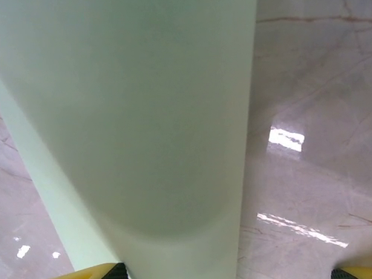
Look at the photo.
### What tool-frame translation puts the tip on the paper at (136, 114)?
Shift 2.4 cm left, 5.2 cm up and 0.3 cm forward.

